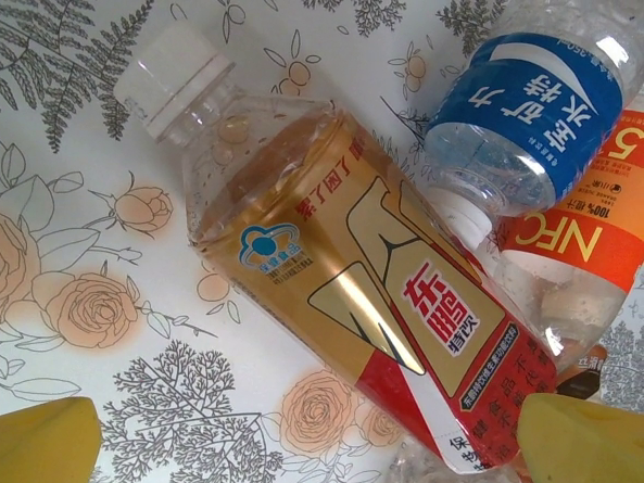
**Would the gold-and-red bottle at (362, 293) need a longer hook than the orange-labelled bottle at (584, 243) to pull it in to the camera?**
no

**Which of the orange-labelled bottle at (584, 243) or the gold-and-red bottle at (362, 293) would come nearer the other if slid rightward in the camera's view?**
the gold-and-red bottle

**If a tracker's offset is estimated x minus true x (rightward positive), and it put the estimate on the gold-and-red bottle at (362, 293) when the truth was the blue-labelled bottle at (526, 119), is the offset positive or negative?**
negative

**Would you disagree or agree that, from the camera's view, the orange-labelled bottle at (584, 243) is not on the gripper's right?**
disagree

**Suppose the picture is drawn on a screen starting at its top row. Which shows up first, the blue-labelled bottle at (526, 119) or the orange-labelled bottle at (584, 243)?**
the blue-labelled bottle

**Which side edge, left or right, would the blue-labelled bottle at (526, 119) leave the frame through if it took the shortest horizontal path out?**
right

